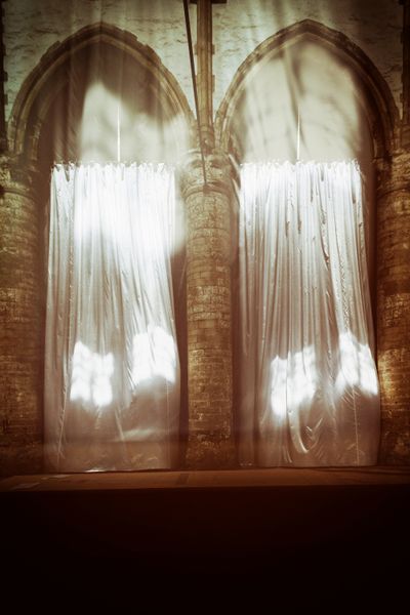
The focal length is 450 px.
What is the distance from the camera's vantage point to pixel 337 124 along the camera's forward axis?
24.2ft

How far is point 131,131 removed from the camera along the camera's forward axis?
24.2ft

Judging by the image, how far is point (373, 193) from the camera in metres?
7.24

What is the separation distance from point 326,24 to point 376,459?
6840mm

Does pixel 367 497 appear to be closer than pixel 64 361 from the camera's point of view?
Yes

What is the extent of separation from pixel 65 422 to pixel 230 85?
5.76 meters

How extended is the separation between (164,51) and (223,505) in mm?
6622

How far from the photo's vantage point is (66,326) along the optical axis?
22.8 feet

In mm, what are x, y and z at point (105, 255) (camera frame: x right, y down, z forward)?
(-1560, -808, 7016)

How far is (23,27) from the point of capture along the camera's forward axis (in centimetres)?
709

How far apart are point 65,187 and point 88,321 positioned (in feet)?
7.26

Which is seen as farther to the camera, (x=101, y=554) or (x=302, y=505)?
(x=302, y=505)

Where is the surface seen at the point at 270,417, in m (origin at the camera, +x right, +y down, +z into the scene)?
(0.98, 1.66, 6.77)

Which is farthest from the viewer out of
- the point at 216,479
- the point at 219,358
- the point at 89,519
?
the point at 219,358

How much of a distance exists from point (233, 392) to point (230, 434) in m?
0.66

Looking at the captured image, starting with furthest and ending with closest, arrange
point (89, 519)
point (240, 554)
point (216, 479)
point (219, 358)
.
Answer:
point (219, 358) > point (216, 479) > point (89, 519) > point (240, 554)

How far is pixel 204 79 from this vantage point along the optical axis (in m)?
6.95

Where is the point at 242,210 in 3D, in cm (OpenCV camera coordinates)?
(60, -156, 722)

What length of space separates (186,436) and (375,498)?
3005 mm

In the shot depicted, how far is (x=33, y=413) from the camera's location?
21.9 ft

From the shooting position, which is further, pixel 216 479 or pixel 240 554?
pixel 216 479

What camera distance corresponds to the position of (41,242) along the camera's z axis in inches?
282

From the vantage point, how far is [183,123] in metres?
7.03
